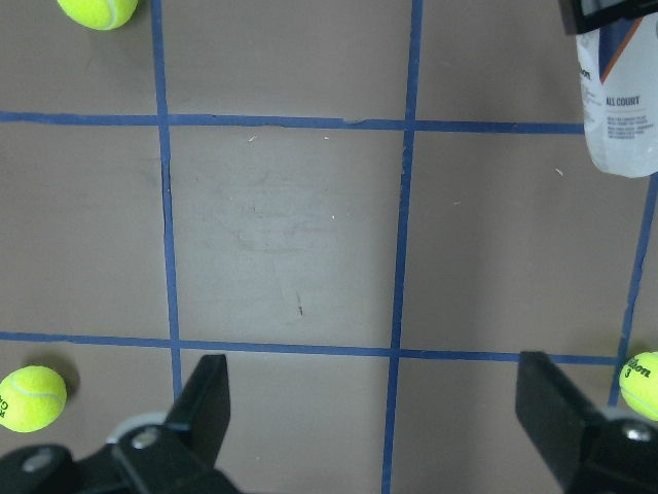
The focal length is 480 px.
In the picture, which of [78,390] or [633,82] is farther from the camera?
[78,390]

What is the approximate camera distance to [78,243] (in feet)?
1.648

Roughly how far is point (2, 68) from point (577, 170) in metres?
0.564

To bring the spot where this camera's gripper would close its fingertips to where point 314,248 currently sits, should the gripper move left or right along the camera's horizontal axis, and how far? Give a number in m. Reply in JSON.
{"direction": "left", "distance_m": 0.036}

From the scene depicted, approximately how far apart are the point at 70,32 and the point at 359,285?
1.214 feet

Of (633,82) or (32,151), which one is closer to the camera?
(633,82)

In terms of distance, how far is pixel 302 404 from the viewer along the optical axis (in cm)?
53.9

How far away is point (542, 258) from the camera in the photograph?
19.20 inches

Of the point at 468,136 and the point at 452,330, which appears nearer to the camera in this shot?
the point at 468,136

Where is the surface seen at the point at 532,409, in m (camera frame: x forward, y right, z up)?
(0.132, 0.054, -0.045)

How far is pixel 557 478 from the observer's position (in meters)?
0.117

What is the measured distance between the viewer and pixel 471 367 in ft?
1.707

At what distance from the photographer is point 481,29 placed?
1.436 ft

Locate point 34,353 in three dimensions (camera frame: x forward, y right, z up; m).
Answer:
(0.536, -0.340, -0.122)

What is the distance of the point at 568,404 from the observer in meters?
0.112

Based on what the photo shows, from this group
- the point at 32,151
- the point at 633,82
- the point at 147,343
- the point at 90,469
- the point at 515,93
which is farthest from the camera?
the point at 147,343

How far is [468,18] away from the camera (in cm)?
43.6

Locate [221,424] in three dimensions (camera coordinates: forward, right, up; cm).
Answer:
(13.5, -3.3, -5.1)

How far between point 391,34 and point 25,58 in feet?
1.147

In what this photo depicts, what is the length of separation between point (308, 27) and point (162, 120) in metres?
0.166

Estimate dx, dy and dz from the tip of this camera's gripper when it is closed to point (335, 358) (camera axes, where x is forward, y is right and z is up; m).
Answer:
(0.365, -0.014, -0.085)

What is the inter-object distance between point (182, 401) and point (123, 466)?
25mm

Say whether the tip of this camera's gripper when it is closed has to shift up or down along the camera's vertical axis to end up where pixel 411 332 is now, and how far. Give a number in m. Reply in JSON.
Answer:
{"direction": "down", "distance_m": 0.055}

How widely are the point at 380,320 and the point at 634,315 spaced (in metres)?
0.263

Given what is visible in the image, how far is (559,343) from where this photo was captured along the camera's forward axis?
1.670ft

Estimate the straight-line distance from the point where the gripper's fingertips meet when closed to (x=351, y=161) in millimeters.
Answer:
335

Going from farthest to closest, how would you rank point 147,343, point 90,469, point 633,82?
point 147,343, point 633,82, point 90,469
